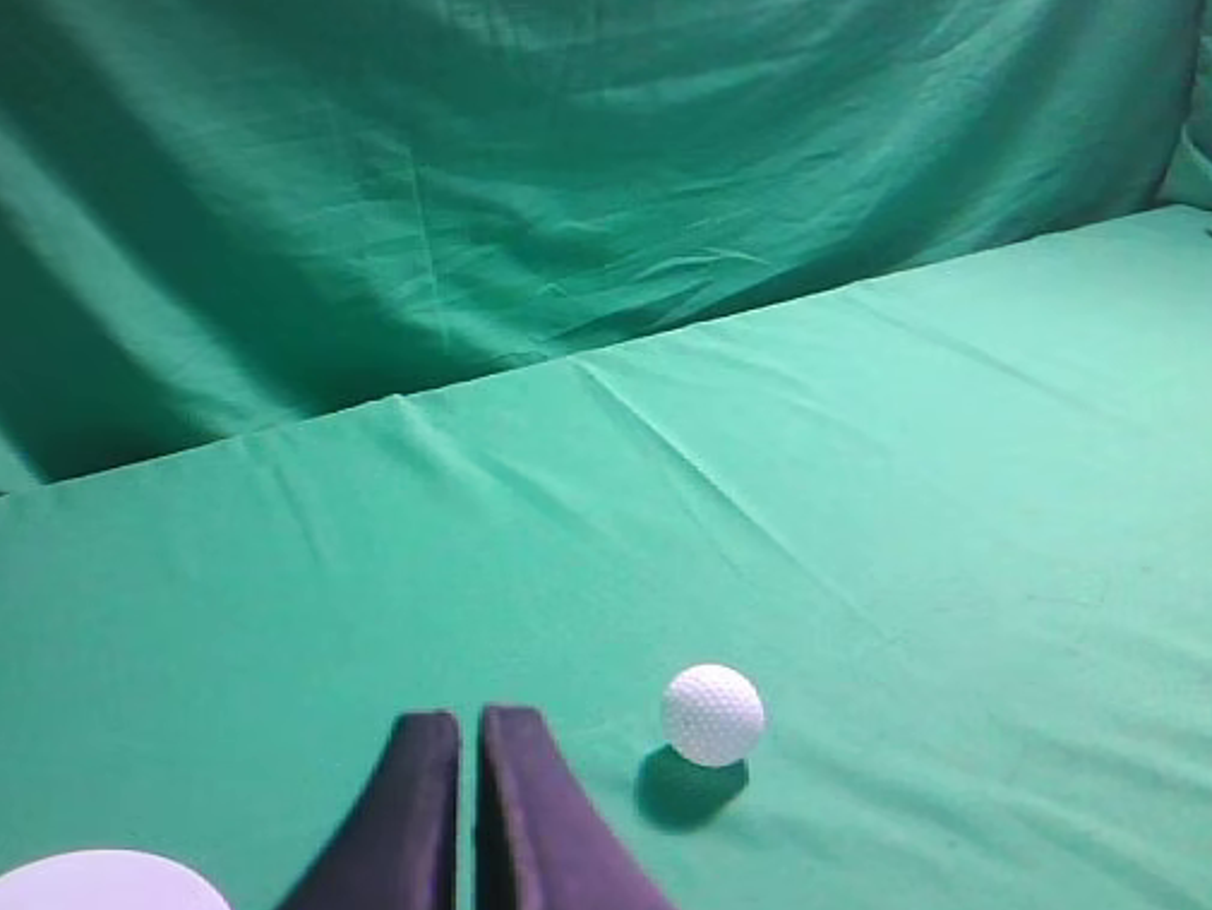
Distance of the ball at column 716, row 714 from the lens?
1) 0.250m
2) 0.073m
3) 0.461m
4) 0.135m
3) 0.461m
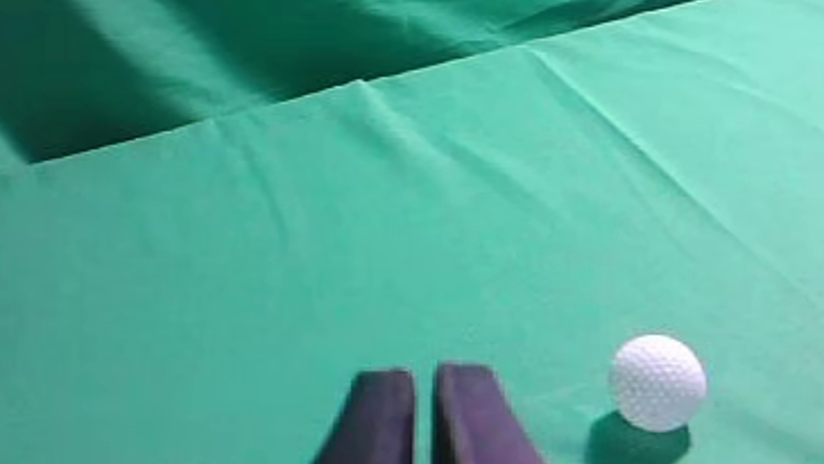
Distance of the ball at column 657, row 376 from the lens?
1) 0.945m
2) 0.462m
3) 3.954m
4) 1.934m
2) 0.462m
